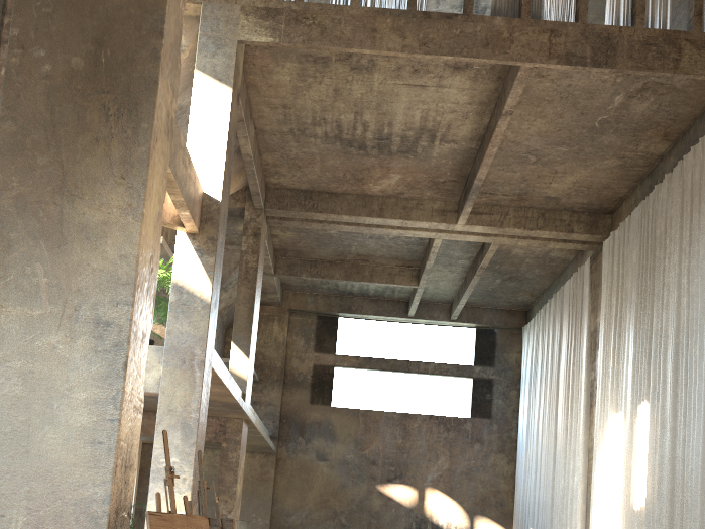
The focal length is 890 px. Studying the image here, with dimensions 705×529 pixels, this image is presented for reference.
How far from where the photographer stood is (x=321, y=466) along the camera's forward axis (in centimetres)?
2877

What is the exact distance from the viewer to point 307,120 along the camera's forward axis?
59.0 feet

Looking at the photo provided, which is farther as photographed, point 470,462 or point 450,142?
point 470,462

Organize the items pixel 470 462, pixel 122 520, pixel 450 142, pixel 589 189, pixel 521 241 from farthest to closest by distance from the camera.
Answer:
pixel 470 462 > pixel 521 241 > pixel 589 189 > pixel 450 142 > pixel 122 520

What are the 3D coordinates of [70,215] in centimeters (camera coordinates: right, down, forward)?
(-194, -33, 617)

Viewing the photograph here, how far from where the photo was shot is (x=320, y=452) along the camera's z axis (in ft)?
94.9

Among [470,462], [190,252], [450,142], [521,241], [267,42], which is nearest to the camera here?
[190,252]

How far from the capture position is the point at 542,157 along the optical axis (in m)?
18.8

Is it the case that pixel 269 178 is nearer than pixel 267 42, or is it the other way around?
pixel 267 42

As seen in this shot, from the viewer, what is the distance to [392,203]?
2137 centimetres

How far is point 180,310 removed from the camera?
1302 centimetres

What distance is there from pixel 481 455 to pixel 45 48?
24651 mm

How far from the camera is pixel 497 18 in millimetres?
14469

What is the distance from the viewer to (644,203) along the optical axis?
1861 cm

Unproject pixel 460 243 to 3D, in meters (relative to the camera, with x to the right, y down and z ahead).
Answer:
(2.88, -0.52, 24.20)

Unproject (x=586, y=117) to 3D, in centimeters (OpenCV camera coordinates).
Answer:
(427, -262, 1703)

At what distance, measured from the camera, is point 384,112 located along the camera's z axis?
1744 centimetres

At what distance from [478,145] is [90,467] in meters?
14.0

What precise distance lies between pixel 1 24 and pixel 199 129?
608cm

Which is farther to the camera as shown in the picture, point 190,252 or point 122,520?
point 190,252

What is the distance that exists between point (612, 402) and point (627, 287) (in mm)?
2449

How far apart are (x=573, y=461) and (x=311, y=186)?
30.0 feet

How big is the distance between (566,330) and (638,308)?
5896 mm
